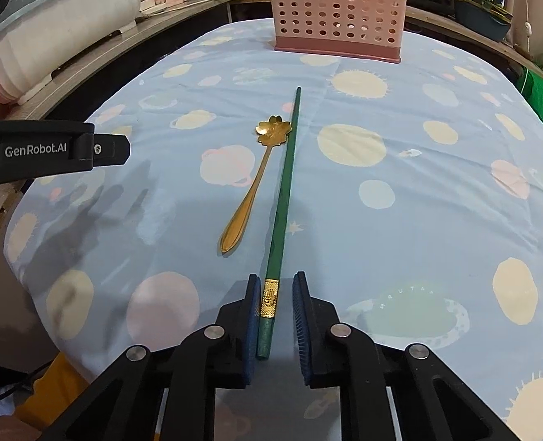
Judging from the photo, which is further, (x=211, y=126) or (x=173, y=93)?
(x=173, y=93)

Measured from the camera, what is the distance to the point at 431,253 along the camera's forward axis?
0.13 meters

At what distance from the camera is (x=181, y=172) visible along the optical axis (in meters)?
0.19

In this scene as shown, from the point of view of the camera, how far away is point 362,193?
6.19 inches

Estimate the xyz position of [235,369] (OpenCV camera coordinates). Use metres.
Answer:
(-0.011, 0.043, 0.064)

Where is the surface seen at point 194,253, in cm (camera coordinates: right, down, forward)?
(-4.5, 1.9, 14.5)

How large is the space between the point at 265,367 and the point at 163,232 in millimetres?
104

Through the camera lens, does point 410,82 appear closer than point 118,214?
No

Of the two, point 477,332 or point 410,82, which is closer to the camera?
point 477,332

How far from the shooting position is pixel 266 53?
316 millimetres

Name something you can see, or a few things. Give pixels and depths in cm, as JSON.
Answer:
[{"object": "chopstick", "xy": [285, 190], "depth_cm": 16.1}]

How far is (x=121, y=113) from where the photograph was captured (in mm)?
266

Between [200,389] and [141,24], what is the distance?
2.239 ft

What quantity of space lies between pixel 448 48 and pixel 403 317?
56.7 cm

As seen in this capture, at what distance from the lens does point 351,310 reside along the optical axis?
118mm

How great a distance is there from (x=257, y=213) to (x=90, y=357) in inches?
5.63

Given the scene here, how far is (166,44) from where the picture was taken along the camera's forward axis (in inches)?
21.70

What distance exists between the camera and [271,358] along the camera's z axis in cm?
10.8
